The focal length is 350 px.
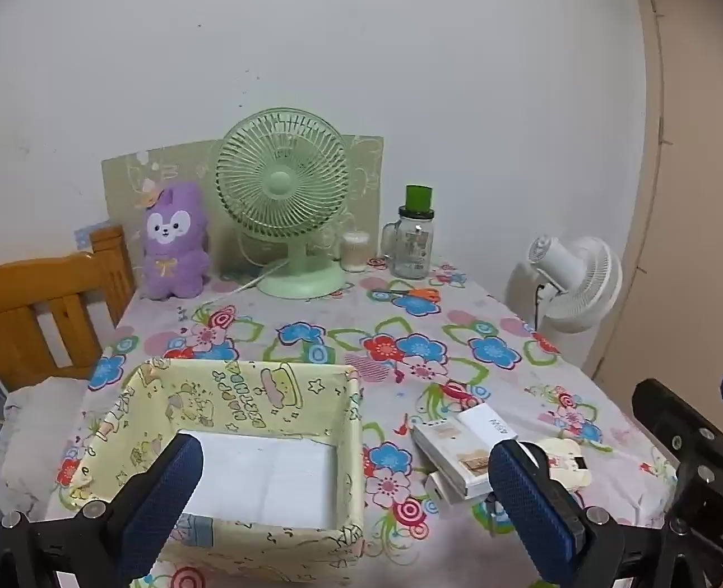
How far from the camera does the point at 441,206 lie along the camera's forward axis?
81.3 cm

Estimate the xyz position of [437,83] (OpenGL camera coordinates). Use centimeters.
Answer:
(17.7, 48.6, -67.1)

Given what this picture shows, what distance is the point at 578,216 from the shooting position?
3.181 feet

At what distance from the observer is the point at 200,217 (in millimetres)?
587

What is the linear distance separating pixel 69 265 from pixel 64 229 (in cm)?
8.7

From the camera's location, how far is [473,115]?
2.391 ft

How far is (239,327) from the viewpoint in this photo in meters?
0.50

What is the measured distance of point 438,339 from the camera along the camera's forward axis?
504mm

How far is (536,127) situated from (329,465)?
0.95 m

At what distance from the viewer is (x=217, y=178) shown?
0.48 m

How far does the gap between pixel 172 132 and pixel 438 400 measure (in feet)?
2.17

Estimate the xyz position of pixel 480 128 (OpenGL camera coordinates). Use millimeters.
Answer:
(293, 414, -749)

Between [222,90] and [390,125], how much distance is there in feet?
1.17

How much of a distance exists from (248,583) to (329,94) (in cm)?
76.7

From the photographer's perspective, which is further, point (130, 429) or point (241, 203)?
point (241, 203)

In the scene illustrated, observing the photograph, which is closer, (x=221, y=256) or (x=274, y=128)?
(x=274, y=128)

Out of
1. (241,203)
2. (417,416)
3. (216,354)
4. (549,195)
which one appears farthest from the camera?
(549,195)

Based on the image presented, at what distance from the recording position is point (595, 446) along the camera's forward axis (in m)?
0.30

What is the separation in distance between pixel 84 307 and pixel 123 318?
211 millimetres

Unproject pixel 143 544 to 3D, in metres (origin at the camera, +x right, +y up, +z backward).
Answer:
(-0.053, -0.059, -0.054)

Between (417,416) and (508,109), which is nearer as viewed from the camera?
(417,416)

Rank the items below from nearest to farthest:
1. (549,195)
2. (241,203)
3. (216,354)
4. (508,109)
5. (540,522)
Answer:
(540,522) < (216,354) < (241,203) < (508,109) < (549,195)

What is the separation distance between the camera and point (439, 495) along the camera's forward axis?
0.847 feet
